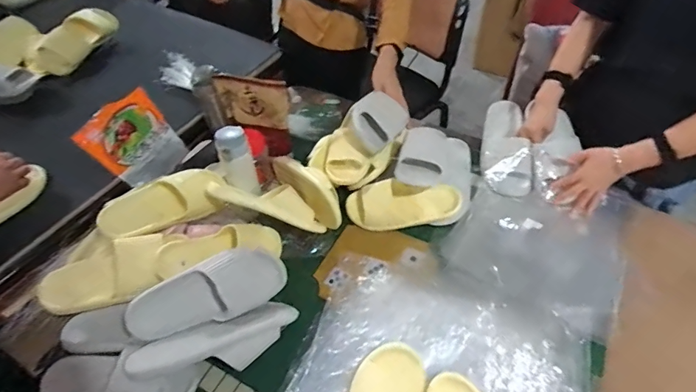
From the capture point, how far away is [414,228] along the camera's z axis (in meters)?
0.890

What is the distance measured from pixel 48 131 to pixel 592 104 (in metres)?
1.388

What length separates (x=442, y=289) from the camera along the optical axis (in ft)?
2.570

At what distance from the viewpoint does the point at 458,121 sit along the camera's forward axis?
224.2cm

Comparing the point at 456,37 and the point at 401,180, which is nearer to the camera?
the point at 401,180

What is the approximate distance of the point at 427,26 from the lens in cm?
175.5

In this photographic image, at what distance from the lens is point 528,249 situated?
0.837 m

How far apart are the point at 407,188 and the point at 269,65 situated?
583 mm

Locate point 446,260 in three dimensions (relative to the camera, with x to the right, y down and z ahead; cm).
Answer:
(19.1, 12.5, 82.3)

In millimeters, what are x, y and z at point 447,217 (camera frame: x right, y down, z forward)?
(205, 45, 877)

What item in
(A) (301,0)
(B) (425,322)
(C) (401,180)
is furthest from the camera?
(A) (301,0)

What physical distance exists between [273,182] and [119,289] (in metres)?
0.390

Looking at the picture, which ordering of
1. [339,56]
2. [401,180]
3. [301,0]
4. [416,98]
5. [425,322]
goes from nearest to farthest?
[425,322], [401,180], [301,0], [339,56], [416,98]

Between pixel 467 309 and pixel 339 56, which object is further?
pixel 339 56

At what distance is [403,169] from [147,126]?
1.804ft

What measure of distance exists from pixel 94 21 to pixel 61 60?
0.143 metres

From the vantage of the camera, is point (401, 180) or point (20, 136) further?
point (20, 136)

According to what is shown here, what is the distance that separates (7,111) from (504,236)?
1.257m

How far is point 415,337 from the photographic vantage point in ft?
2.382

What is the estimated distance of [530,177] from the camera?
0.942 meters

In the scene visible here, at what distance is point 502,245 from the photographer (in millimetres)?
841

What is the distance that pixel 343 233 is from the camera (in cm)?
90.2

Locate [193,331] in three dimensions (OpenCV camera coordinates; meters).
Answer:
(-0.259, 0.228, 0.711)
